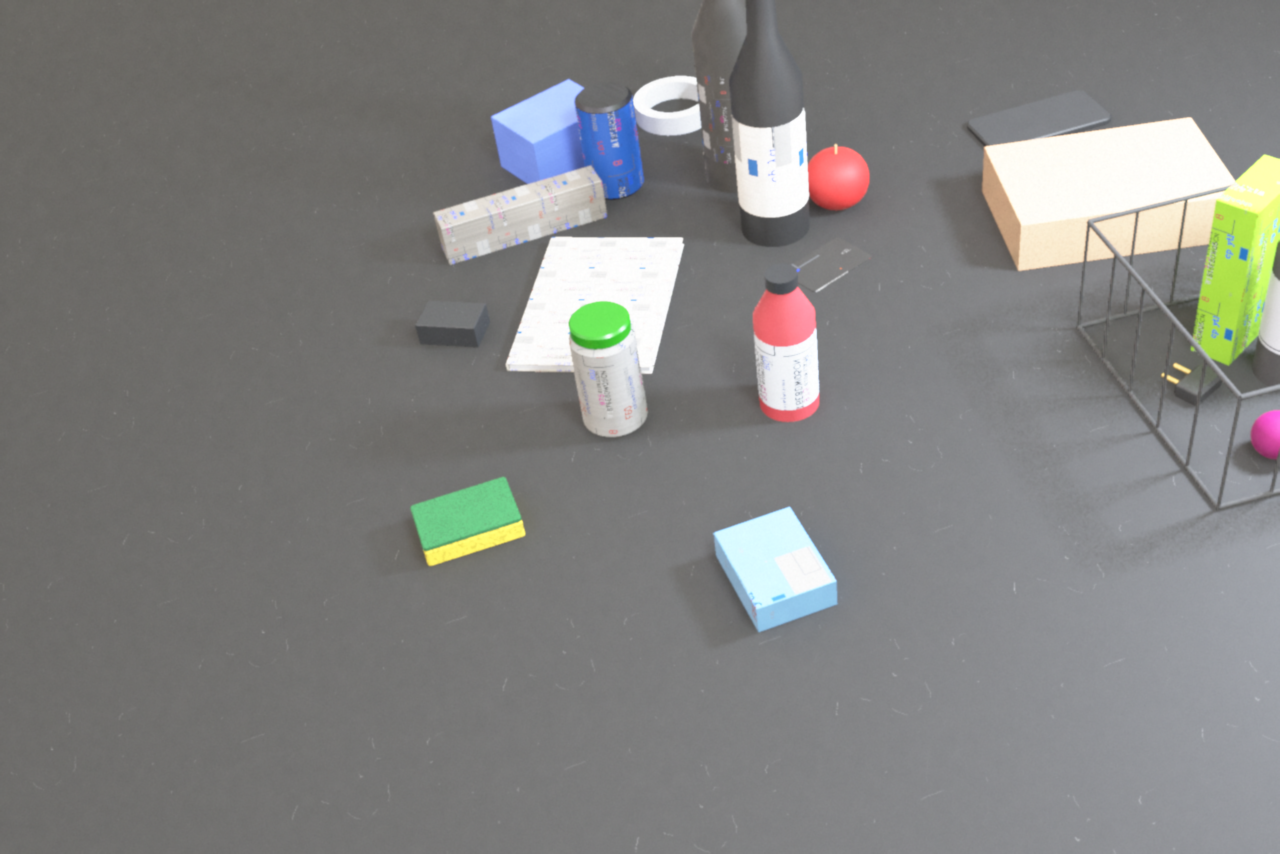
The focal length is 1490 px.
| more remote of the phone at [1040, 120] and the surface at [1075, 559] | phone at [1040, 120] |
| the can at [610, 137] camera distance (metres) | 1.69 |
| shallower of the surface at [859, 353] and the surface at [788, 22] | surface at [859, 353] |
